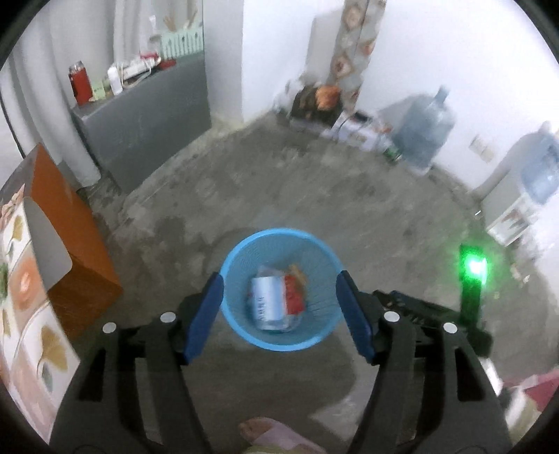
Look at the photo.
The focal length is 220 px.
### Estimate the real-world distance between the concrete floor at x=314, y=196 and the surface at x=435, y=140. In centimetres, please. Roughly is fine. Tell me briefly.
roughly 72 cm

